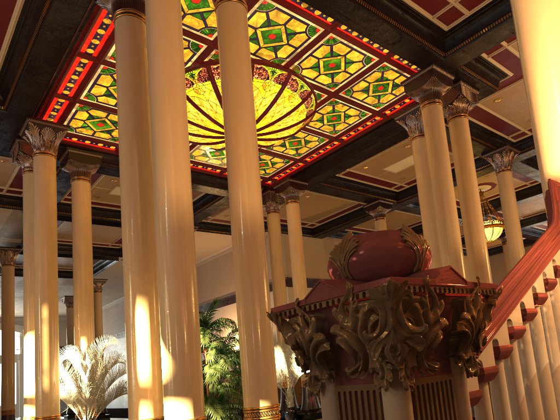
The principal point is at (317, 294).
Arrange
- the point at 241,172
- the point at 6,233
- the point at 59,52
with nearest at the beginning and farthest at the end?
the point at 241,172
the point at 59,52
the point at 6,233

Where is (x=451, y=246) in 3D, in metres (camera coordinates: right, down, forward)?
(2.12, -0.76, 7.57)

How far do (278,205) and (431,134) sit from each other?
18.3 ft

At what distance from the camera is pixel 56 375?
7747 mm

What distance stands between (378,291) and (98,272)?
67.4ft

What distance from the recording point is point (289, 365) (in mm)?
11126

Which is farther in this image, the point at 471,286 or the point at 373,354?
the point at 471,286

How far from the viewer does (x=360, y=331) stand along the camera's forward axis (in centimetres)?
111

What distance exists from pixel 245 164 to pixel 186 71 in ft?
11.9

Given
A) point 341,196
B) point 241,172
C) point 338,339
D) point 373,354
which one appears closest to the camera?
point 373,354

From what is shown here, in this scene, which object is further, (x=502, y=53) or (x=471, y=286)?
(x=502, y=53)

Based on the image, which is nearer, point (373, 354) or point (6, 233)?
point (373, 354)

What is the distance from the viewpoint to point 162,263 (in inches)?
168

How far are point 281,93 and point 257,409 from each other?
5.70 meters

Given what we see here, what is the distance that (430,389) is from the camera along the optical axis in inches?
47.4

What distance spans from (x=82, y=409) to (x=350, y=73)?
291 inches

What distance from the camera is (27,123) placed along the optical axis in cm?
805

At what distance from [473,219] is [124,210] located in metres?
5.71

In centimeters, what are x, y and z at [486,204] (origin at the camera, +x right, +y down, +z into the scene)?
(532, -285, 1509)

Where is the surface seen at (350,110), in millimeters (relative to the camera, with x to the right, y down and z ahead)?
(614, -3670, 9484)

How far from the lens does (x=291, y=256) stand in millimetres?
11804

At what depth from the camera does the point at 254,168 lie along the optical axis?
5026 millimetres

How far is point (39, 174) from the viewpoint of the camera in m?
8.12
